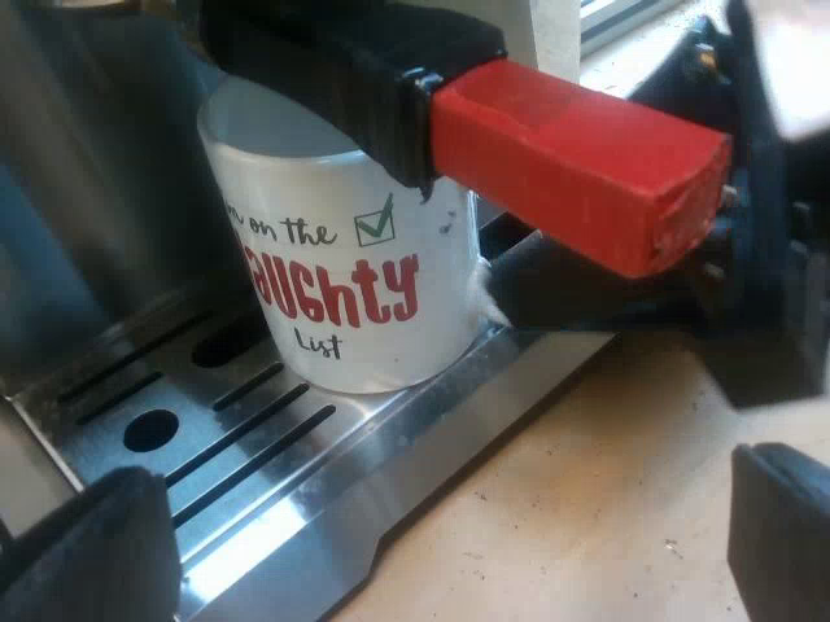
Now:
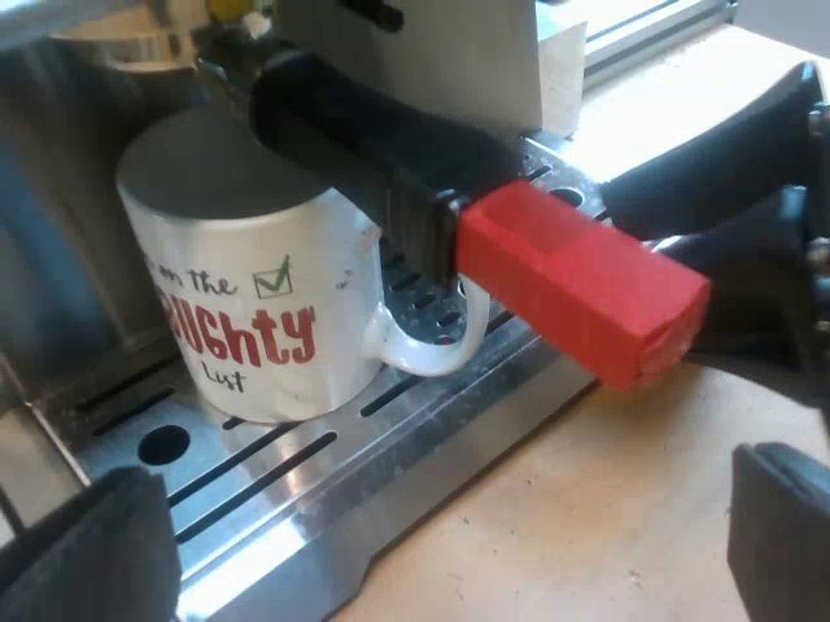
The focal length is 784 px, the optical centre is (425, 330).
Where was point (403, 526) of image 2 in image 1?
[414, 503]
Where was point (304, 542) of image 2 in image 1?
[304, 522]
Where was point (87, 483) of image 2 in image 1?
[72, 477]
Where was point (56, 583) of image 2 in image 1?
on the gripper
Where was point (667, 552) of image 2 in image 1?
[703, 517]
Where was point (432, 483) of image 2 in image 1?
[442, 456]
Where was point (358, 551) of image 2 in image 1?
[366, 531]
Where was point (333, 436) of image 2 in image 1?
[332, 409]
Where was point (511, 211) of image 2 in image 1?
[492, 88]
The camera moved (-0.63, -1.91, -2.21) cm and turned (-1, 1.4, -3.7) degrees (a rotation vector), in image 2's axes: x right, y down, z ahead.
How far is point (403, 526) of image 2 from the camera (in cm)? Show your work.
In image 1: (414, 503)
Lens distortion: small
Without the rotation = (414, 503) rotated by (1, -1.4, 3.7) degrees = (384, 487)
Disparity in y = 487 - 526 = -39 px
Pixels from centre = 487 - 330 = 157 px
Depth = (focal length * move down - pixels from centre * move ahead) / disparity = (784 * (-1.91) - 157 * (-2.21)) / (-39) = (-1497.44 - (-346.97)) / (-39) = -1150.47 / (-39) = 29.5 cm
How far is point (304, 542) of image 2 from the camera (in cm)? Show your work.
In image 1: (304, 522)
Lens distortion: small
Without the rotation = (304, 522) rotated by (1, -1.4, 3.7) degrees = (273, 500)
Disparity in y = 500 - 542 = -42 px
Pixels from centre = 500 - 330 = 170 px
Depth = (focal length * move down - pixels from centre * move ahead) / disparity = (784 * (-1.91) - 170 * (-2.21)) / (-42) = (-1497.44 - (-375.7)) / (-42) = -1121.74 / (-42) = 26.7 cm
